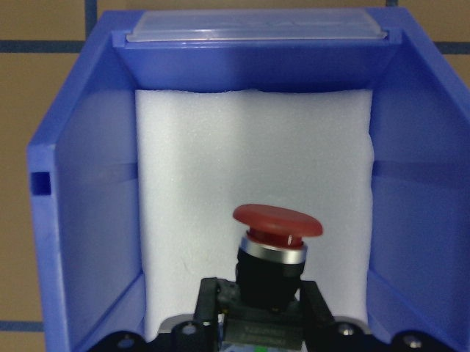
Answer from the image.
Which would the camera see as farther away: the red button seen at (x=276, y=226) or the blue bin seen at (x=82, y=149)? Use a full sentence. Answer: Of the red button seen at (x=276, y=226) and the blue bin seen at (x=82, y=149), the more distant from the viewpoint is the blue bin.
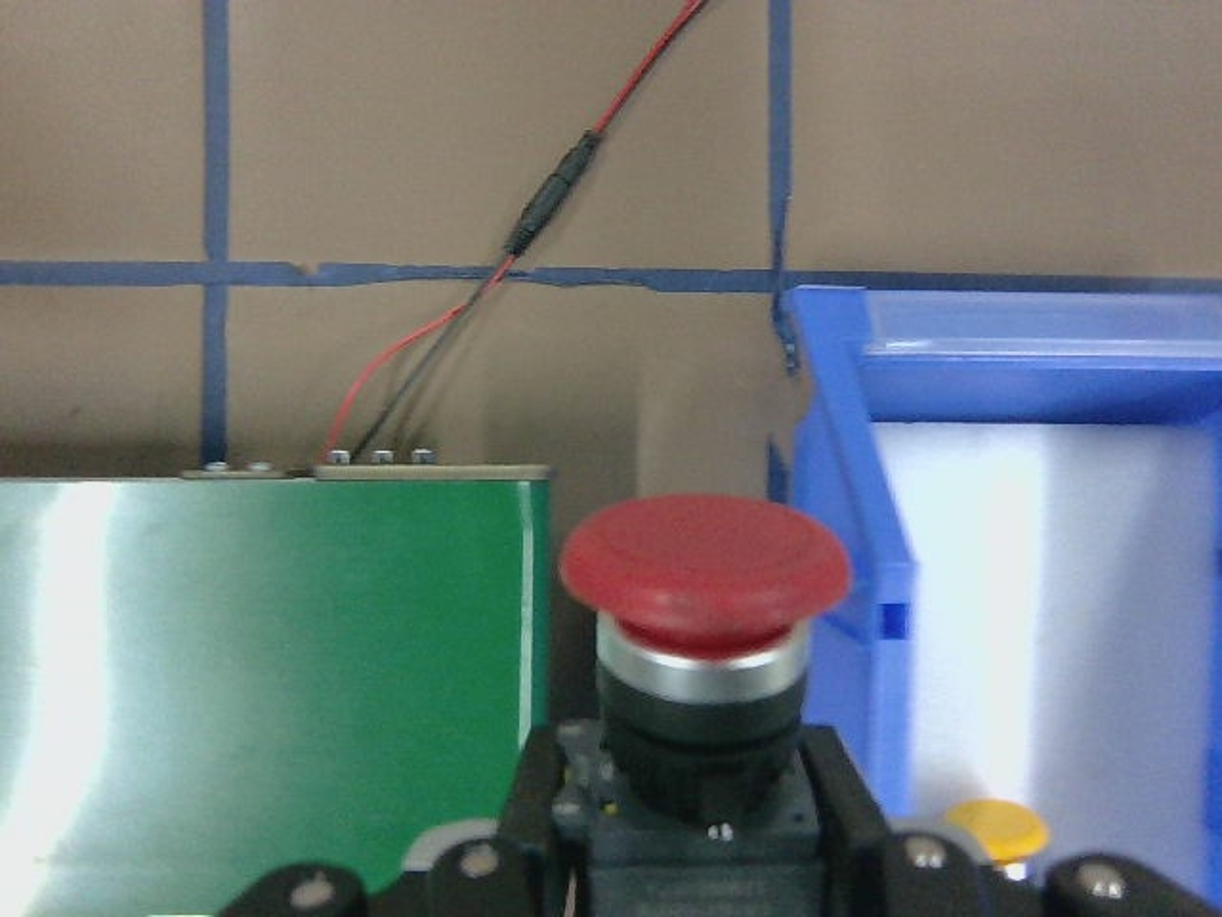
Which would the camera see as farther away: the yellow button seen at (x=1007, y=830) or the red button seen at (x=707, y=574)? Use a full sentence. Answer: Of the yellow button seen at (x=1007, y=830) and the red button seen at (x=707, y=574), the more distant from the viewpoint is the yellow button.
